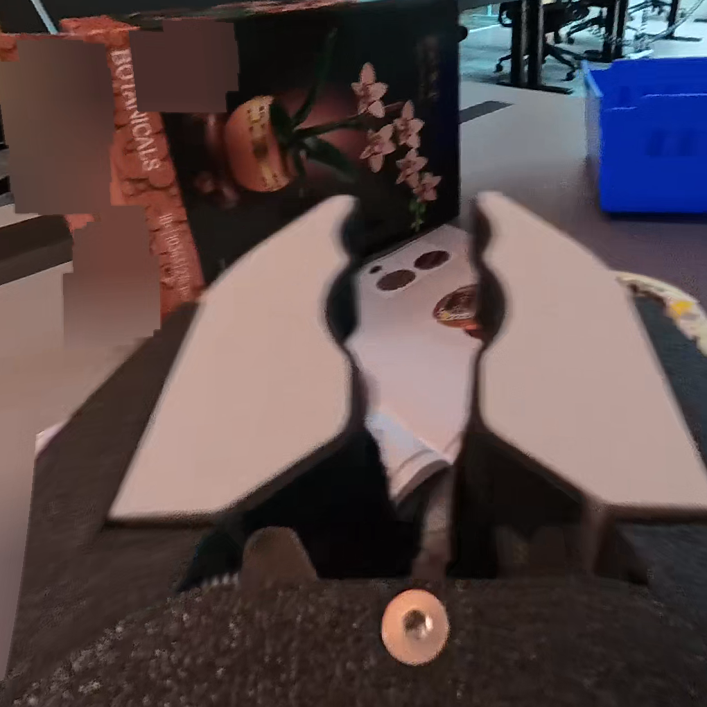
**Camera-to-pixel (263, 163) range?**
approximately 353 mm

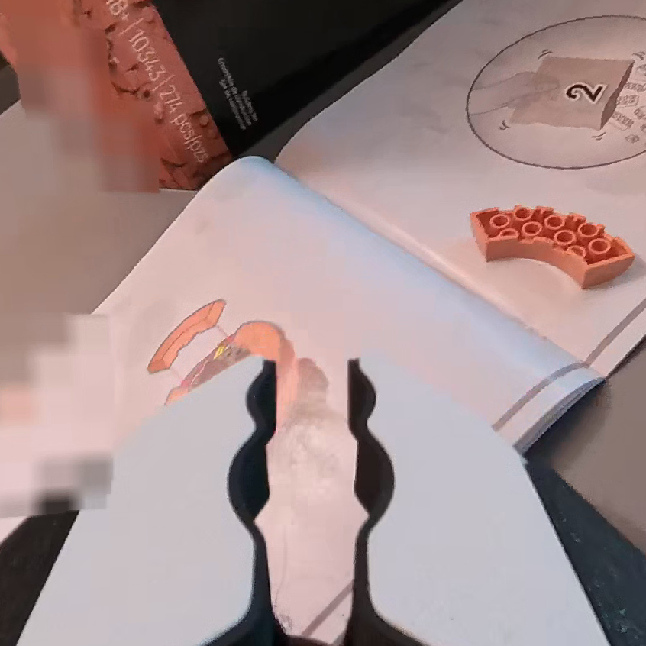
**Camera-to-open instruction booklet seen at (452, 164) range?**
approximately 263 mm

